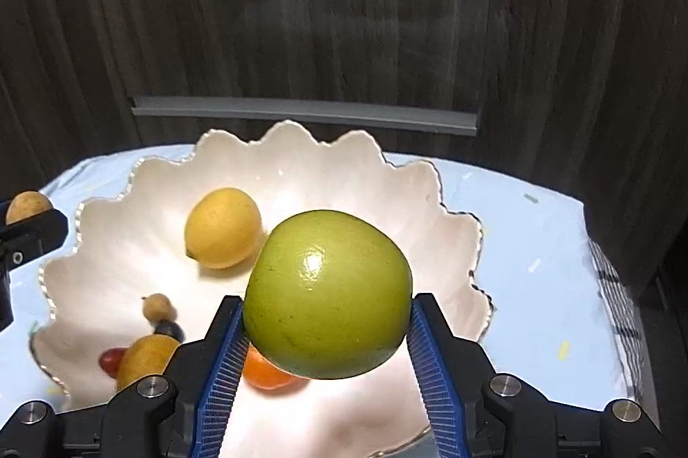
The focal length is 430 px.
Making a collage where they overlap and the real depth order is kept, which of the green apple or the lemon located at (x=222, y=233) goes in front?
Answer:
the green apple
Which image direction, left or right, takes a centred tool away from the lemon?
Answer:
right
Which way do you tap the lemon, right or left in this view, to open the gap between it and the green apple?
Answer:
left
Which statement about distance from the camera is true: the green apple is nearer or the lemon is nearer?
Answer:
the green apple is nearer
